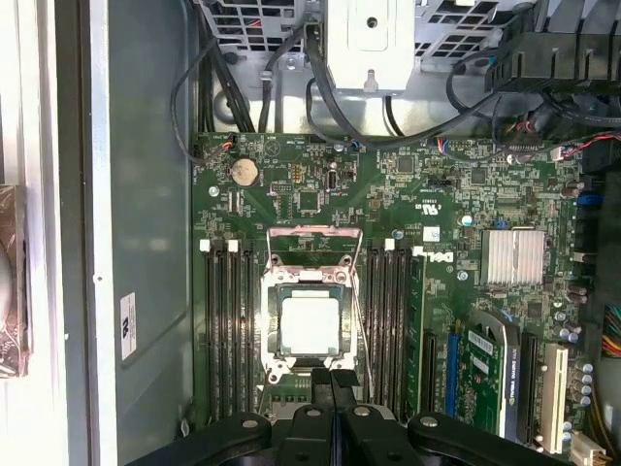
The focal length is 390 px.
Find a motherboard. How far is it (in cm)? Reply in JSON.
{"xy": [412, 267], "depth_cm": 29.2}
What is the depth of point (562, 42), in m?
0.222
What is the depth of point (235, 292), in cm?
30.0
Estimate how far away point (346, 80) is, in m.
0.213
